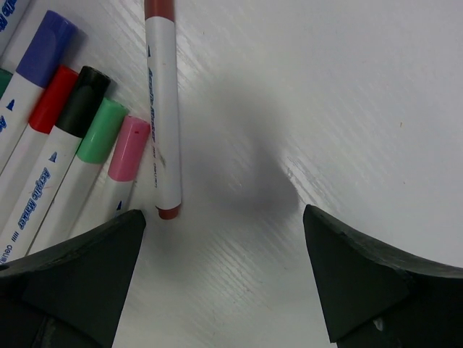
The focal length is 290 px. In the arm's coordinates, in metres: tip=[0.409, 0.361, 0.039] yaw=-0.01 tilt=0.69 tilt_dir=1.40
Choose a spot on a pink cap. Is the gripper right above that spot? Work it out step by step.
Pink cap: pixel (134, 133)
Spot straight below the gripper: (221, 209)
Error right in the image ≈ -0.040 m
Error up in the image ≈ 0.042 m
Image right, in the arm's axes = (cos(yaw), sin(yaw)) = (cos(-0.01), sin(-0.01)) = (1.000, -0.010)
Image up, in the arm's axes = (-sin(yaw), cos(yaw)) = (0.010, 1.000)
Move = error right × image right + error up × image up = -0.040 × (1.000, -0.010) + 0.042 × (0.010, 1.000) = (-0.040, 0.042) m
Goal = tip + move = (0.409, 0.361) + (-0.040, 0.042) = (0.369, 0.403) m
Length of the move = √((-0.040)² + 0.042²) = 0.058 m
Lined up (within 0.02 m)? 0.058 ≥ 0.02, so no
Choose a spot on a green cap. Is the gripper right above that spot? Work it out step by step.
Green cap: pixel (97, 144)
Spot straight below the gripper: (221, 209)
Error right in the image ≈ -0.057 m
Error up in the image ≈ 0.036 m
Image right, in the arm's axes = (cos(yaw), sin(yaw)) = (cos(-0.01), sin(-0.01)) = (1.000, -0.010)
Image up, in the arm's axes = (-sin(yaw), cos(yaw)) = (0.010, 1.000)
Move = error right × image right + error up × image up = -0.057 × (1.000, -0.010) + 0.036 × (0.010, 1.000) = (-0.057, 0.037) m
Goal = tip + move = (0.409, 0.361) + (-0.057, 0.037) = (0.352, 0.398) m
Length of the move = √((-0.057)² + 0.037²) = 0.068 m
Lined up (within 0.02 m)? 0.068 ≥ 0.02, so no
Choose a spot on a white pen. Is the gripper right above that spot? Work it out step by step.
White pen: pixel (52, 164)
Spot straight below the gripper: (221, 209)
Error right in the image ≈ -0.078 m
Error up in the image ≈ 0.028 m
Image right, in the arm's axes = (cos(yaw), sin(yaw)) = (cos(-0.01), sin(-0.01)) = (1.000, -0.010)
Image up, in the arm's axes = (-sin(yaw), cos(yaw)) = (0.010, 1.000)
Move = error right × image right + error up × image up = -0.078 × (1.000, -0.010) + 0.028 × (0.010, 1.000) = (-0.078, 0.029) m
Goal = tip + move = (0.409, 0.361) + (-0.078, 0.029) = (0.331, 0.390) m
Length of the move = √((-0.078)² + 0.029²) = 0.083 m
Lined up (within 0.02 m)? 0.083 ≥ 0.02, so no
